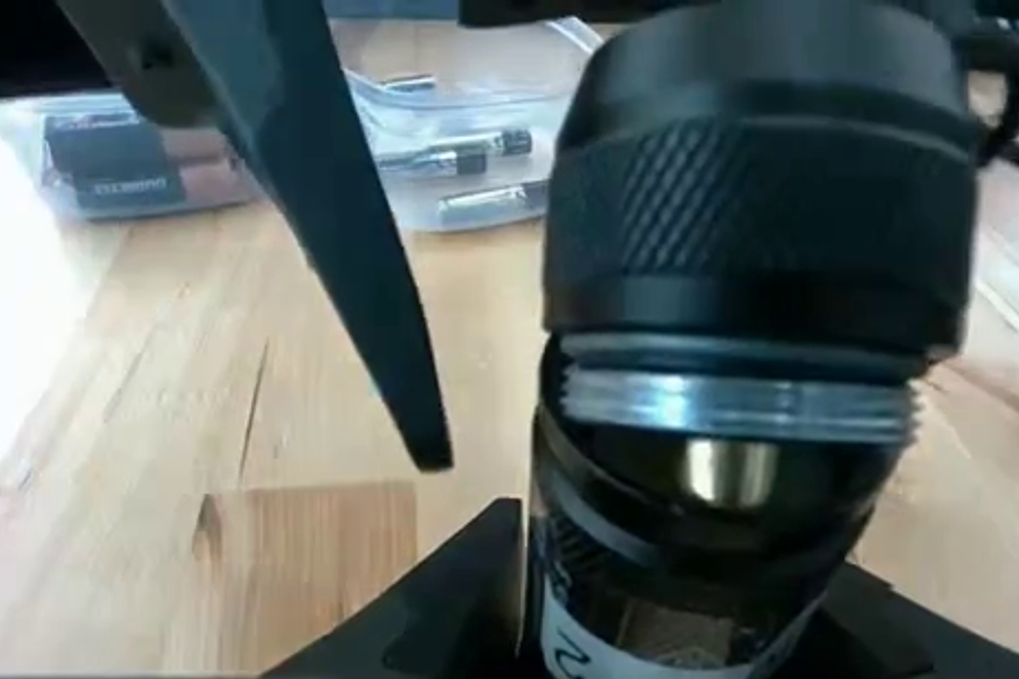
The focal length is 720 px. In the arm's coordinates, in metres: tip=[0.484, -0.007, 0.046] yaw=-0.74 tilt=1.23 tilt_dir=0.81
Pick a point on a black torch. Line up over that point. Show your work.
Black torch: at (762, 184)
Where the gripper would land: (596, 656)
Error right in the picture: about -0.001 m
Error up in the picture: about -0.029 m, ignoring height (the point only appears above the landing spot because of the viewpoint)
Picture right, in the arm's axes = (cos(yaw), sin(yaw)) = (cos(-0.74), sin(-0.74)) = (0.738, -0.674)
Picture up, in the arm's axes = (-sin(yaw), cos(yaw)) = (0.674, 0.738)
Move = error right * picture right + error up * picture up = -0.001 * (0.738, -0.674) + (-0.029) * (0.674, 0.738) = (-0.020, -0.021) m
Goal = tip + move = (0.484, -0.007) + (-0.020, -0.021) = (0.464, -0.028) m
Length of the move = sqrt((-0.020)^2 + (-0.021)^2) = 0.029 m
Lined up to begin with (within 0.02 m)? 0.029 >= 0.02, so no
